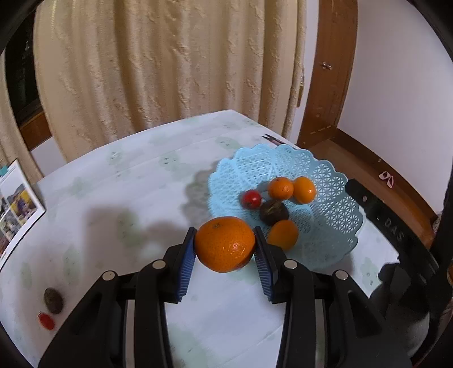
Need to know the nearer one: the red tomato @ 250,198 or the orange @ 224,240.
It's the orange.
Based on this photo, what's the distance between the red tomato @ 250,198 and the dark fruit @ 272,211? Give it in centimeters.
Somewhere around 3.7 cm.
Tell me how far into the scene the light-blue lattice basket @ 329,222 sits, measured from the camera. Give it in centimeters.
22.0 cm.
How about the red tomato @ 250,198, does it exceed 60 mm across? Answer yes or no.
No
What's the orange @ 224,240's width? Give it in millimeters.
Close to 36 mm.
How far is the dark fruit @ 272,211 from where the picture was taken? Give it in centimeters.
I'd say 22.1 cm.
